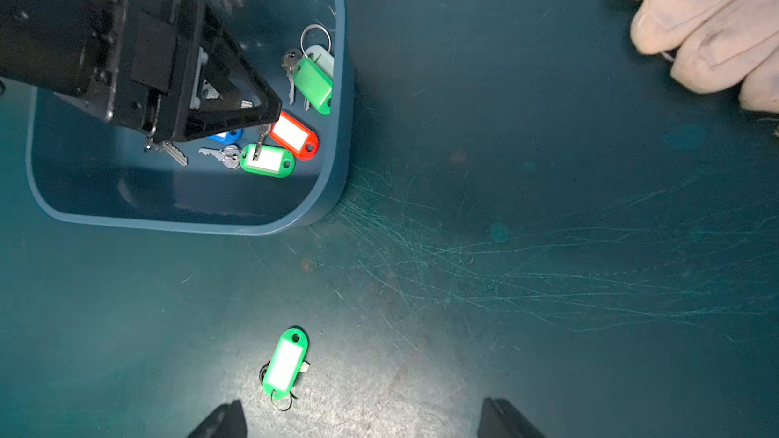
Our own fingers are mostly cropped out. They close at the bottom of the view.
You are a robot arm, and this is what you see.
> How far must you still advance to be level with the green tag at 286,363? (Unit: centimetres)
11.7
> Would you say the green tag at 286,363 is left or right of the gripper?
left
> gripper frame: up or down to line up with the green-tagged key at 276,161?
up
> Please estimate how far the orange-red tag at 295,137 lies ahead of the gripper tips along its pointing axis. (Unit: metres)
0.199
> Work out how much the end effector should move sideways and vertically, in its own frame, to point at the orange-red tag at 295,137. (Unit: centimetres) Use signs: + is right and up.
-5.3, 5.1
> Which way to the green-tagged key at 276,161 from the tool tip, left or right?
left
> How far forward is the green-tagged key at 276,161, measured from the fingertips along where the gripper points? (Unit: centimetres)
19.4
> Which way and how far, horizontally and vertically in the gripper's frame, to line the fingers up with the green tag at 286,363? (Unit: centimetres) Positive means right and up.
-5.8, -9.1
